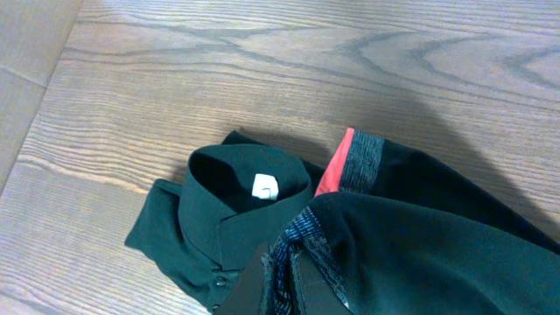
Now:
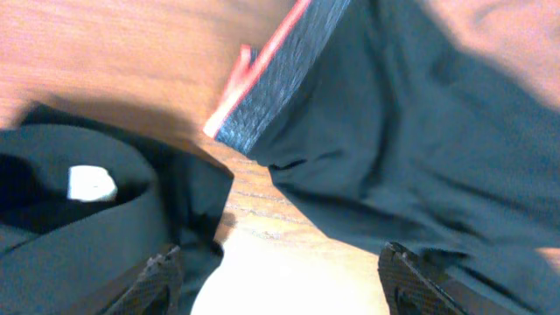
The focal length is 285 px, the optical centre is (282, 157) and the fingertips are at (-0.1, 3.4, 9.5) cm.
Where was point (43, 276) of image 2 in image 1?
[238, 241]
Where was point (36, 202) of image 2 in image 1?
[235, 194]
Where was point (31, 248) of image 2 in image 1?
[233, 221]
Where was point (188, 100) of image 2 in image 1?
[330, 135]
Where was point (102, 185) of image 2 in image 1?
[272, 188]
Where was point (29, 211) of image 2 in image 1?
[231, 199]
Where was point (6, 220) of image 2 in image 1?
[222, 201]
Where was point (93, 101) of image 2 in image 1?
[264, 132]
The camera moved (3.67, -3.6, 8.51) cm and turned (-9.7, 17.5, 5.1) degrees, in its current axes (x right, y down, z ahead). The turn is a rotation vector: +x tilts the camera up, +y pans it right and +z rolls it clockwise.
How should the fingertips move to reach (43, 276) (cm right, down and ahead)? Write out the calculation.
In image 1: (238, 241)
Lens distortion: small
With the camera's turn undone = (238, 241) rotated by (9.7, -17.5, -5.1) degrees = (151, 204)
Disparity in x = 151 - 43 = 108 px
Pixels from centre = 151 - 282 = -131 px
Depth = (focal length * move right - pixels from centre * move ahead) / disparity = (285 * 3.67 - (-131) * 8.51) / 108 = (1045.95 - (-1114.81)) / 108 = 2160.76 / 108 = 20.0 cm
Right of the camera ~ -17.0 cm
Down from the camera ~ 8.4 cm
Offset = (right, down, depth) - fingertips = (-17.0, 8.4, 20.0) - (-0.1, 3.4, 9.5) = (-16.9, 5.0, 10.5) cm
Is that point where the fingertips would close? no
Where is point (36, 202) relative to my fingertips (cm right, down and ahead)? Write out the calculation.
In image 1: (235, 194)
Lens distortion: small
With the camera's turn undone = (235, 194) rotated by (9.7, -17.5, -5.1) degrees = (140, 155)
Disparity in x = 140 - 36 = 104 px
Pixels from centre = 140 - 282 = -142 px
Depth = (focal length * move right - pixels from centre * move ahead) / disparity = (285 * 3.67 - (-142) * 8.51) / 104 = (1045.95 - (-1208.42)) / 104 = 2254.37 / 104 = 21.7 cm
Right of the camera ~ -19.0 cm
Down from the camera ~ 3.5 cm
Offset = (right, down, depth) - fingertips = (-19.0, 3.5, 21.7) - (-0.1, 3.4, 9.5) = (-18.9, 0.1, 12.2) cm
Is that point where the fingertips would close? no
